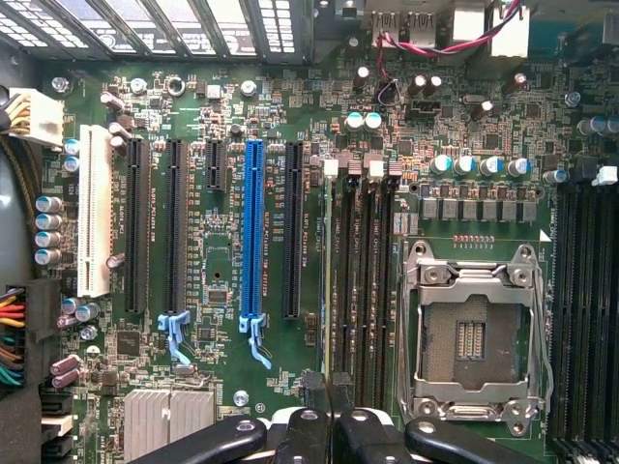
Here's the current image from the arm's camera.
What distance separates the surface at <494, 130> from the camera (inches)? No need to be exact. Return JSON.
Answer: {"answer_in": 8}
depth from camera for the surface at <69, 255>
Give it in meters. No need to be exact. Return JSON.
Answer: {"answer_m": 0.20}
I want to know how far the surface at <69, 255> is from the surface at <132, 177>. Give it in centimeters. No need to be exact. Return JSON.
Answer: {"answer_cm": 6}
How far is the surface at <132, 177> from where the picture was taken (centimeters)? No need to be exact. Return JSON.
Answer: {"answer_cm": 20}
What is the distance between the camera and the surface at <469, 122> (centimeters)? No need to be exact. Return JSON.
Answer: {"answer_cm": 20}
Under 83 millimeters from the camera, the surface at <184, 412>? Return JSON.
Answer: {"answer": false}
